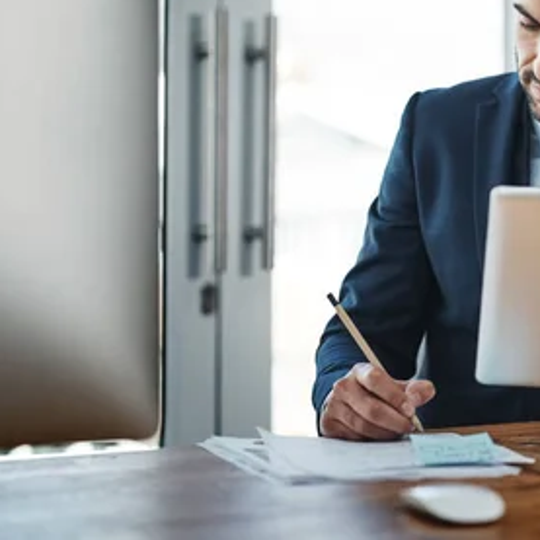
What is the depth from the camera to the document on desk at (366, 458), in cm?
117.2
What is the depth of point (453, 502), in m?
0.904
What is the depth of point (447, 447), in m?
1.185
